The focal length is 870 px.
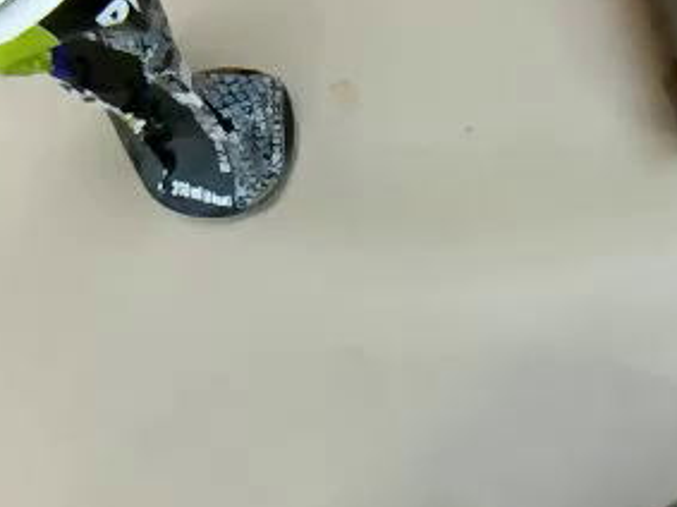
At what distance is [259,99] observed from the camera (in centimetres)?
27.6

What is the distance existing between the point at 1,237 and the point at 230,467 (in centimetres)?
13.4

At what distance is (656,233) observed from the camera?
0.786 ft

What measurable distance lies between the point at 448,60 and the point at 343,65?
0.04 meters

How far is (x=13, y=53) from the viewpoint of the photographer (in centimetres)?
18.3

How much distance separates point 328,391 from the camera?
265mm

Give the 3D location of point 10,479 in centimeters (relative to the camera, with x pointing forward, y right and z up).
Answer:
(30.1, -12.4, -8.2)

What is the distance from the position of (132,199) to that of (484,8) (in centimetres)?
13.8

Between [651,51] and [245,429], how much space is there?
0.17m

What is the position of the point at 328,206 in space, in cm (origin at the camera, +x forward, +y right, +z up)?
(27.7, -0.3, 1.5)

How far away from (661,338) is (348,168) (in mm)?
111

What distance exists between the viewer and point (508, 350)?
248mm

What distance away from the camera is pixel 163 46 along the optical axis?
210 mm

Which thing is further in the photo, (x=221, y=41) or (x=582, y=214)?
(x=221, y=41)

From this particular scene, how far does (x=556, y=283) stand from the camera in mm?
247

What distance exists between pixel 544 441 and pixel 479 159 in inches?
3.44

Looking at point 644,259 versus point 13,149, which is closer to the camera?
point 644,259

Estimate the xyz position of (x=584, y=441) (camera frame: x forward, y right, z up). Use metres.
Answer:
(0.235, 0.070, -0.053)

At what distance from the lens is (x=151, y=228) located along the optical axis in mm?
298

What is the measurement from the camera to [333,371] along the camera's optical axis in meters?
0.27

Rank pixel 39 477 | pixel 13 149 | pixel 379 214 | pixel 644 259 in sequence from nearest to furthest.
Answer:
pixel 644 259, pixel 379 214, pixel 39 477, pixel 13 149

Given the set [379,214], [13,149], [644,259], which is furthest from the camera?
[13,149]
